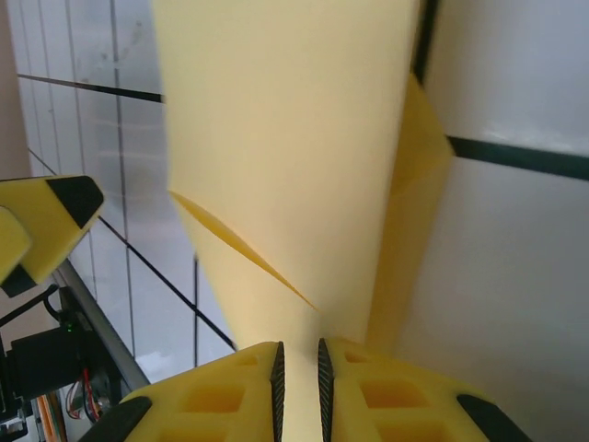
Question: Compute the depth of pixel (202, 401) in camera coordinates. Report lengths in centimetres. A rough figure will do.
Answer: ~7 centimetres

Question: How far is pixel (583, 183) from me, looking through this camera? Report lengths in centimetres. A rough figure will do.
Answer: ~6 centimetres

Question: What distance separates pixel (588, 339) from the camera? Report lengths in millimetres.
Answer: ~64 millimetres

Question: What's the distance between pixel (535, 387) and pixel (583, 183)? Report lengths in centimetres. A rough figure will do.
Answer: ~4 centimetres

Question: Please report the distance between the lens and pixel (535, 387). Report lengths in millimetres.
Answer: ~72 millimetres

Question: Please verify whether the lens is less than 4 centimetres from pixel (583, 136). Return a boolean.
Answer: false

